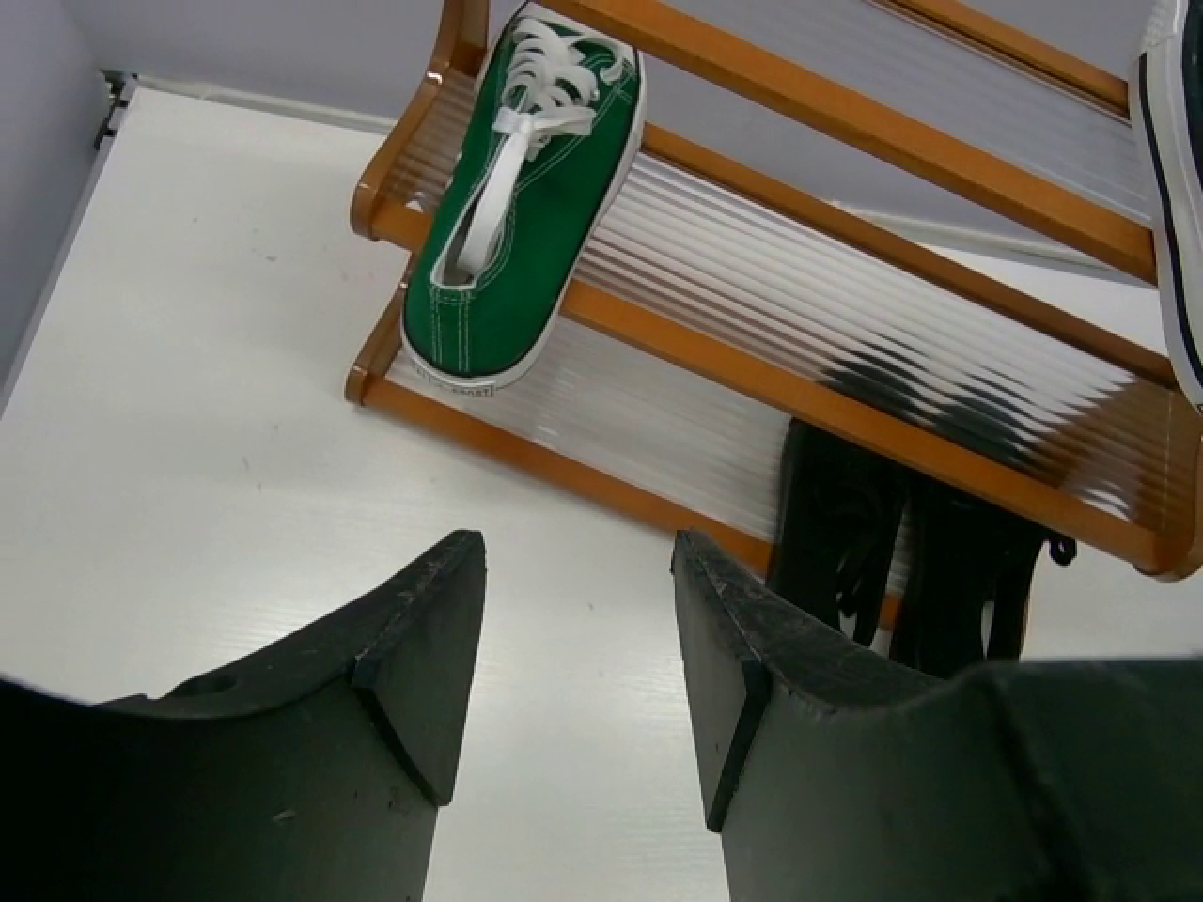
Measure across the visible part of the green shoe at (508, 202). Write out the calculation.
Physical size ≈ 7.2 cm
Edge pixels: (450, 180), (591, 234)
Apparent size = √((591 - 450)² + (234 - 180)²) = 151 px
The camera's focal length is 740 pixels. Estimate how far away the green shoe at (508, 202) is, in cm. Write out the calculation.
Depth = focal length × physical size / apparent size = 740 × 7.2 / 151 = 35.3 cm
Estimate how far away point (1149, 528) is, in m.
0.414
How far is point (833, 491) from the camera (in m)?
0.466
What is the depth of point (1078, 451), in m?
0.457
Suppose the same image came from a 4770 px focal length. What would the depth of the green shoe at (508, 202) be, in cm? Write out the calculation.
Depth = focal length × physical size / apparent size = 4770 × 7.2 / 151 = 227.4 cm
